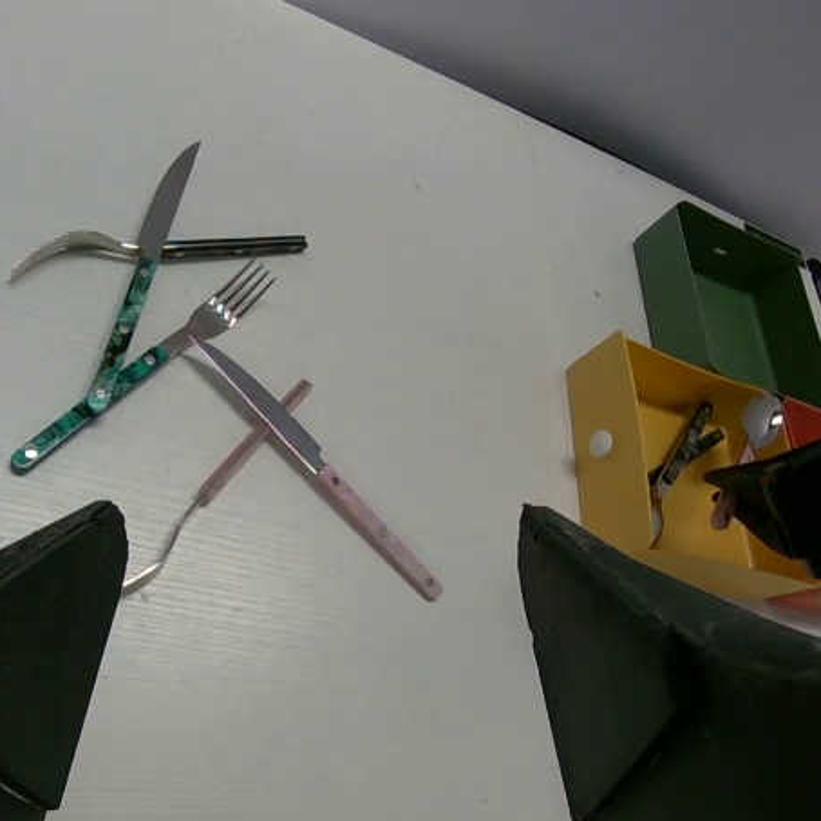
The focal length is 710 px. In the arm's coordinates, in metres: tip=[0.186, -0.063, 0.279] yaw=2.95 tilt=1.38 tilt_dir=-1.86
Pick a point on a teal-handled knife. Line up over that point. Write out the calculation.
Teal-handled knife: pixel (160, 217)
Going straight down, the gripper lands at: (100, 687)
Error right in the image ≈ -0.010 m (measured in the arm's xy plane; from this camera angle, the point appears right of the landing spot)
Error up in the image ≈ 0.312 m
Image right, in the arm's axes = (cos(yaw), sin(yaw)) = (cos(2.95), sin(2.95)) = (-0.982, 0.190)
Image up, in the arm's axes = (-sin(yaw), cos(yaw)) = (-0.190, -0.982)
Move = error right × image right + error up × image up = -0.010 × (-0.982, 0.190) + 0.312 × (-0.190, -0.982) = (-0.049, -0.308) m
Target = tip + move = (0.186, -0.063) + (-0.049, -0.308) = (0.137, -0.371) m
Distance to move = √((-0.049)² + (-0.308)²) = 0.312 m
Lined up to begin with (within 0.02 m)? 0.312 ≥ 0.02, so no
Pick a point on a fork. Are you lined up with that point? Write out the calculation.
Fork: pixel (232, 302)
Going straight down, the gripper lands at: (100, 687)
Error right in the image ≈ 0.049 m
Error up in the image ≈ 0.260 m
Image right, in the arm's axes = (cos(yaw), sin(yaw)) = (cos(2.95), sin(2.95)) = (-0.982, 0.190)
Image up, in the arm's axes = (-sin(yaw), cos(yaw)) = (-0.190, -0.982)
Move = error right × image right + error up × image up = 0.049 × (-0.982, 0.190) + 0.260 × (-0.190, -0.982) = (-0.098, -0.246) m
Target = tip + move = (0.186, -0.063) + (-0.098, -0.246) = (0.088, -0.309) m
Distance to move = √((-0.098)² + (-0.246)²) = 0.265 m
Lined up (within 0.02 m)? 0.265 ≥ 0.02, so no
